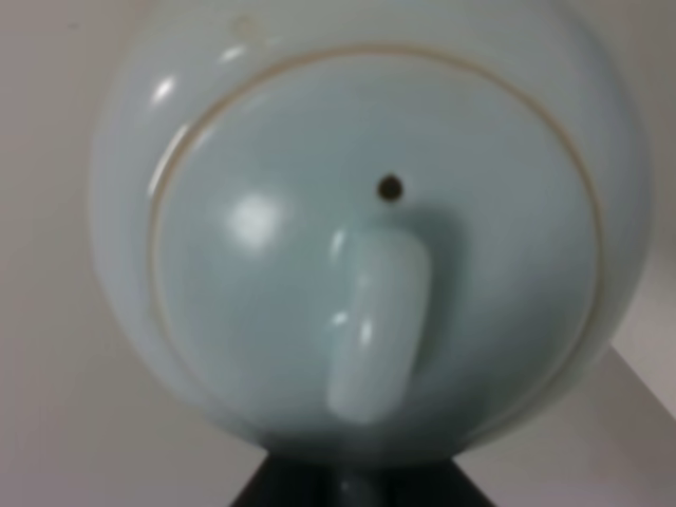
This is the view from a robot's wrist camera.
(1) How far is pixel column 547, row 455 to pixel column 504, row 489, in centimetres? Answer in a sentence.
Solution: A straight line from pixel column 547, row 455 to pixel column 504, row 489 would be 2.4 centimetres long.
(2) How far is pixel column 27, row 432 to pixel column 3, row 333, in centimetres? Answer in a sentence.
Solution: A straight line from pixel column 27, row 432 to pixel column 3, row 333 would be 4.2 centimetres long.
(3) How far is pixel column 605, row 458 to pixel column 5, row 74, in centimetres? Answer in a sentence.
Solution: A straight line from pixel column 605, row 458 to pixel column 5, row 74 would be 29.4 centimetres long.
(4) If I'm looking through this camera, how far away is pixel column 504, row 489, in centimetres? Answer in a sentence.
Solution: Pixel column 504, row 489 sits 27.9 centimetres from the camera.
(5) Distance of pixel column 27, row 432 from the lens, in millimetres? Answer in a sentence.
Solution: From the lens, pixel column 27, row 432 is about 266 millimetres away.
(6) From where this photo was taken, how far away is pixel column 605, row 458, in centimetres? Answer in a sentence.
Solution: In this image, the depth of pixel column 605, row 458 is roughly 28.2 centimetres.
